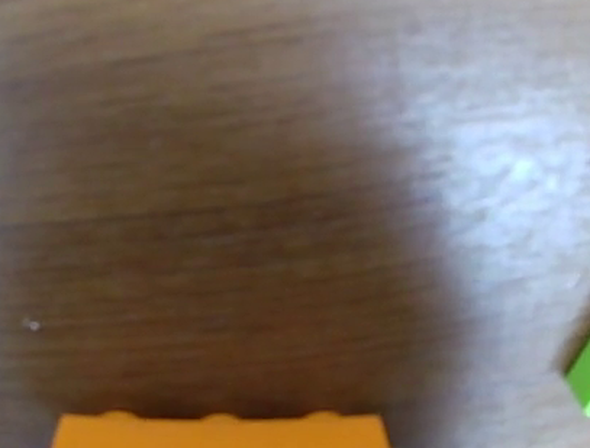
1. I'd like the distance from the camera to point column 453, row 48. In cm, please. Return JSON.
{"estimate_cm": 7}
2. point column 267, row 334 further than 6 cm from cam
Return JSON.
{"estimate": true}
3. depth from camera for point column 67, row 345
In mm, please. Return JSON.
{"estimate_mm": 83}
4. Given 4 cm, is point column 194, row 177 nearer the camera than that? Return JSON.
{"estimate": false}
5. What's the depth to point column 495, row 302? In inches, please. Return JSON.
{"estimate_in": 3}
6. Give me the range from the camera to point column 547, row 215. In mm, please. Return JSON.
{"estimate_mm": 81}
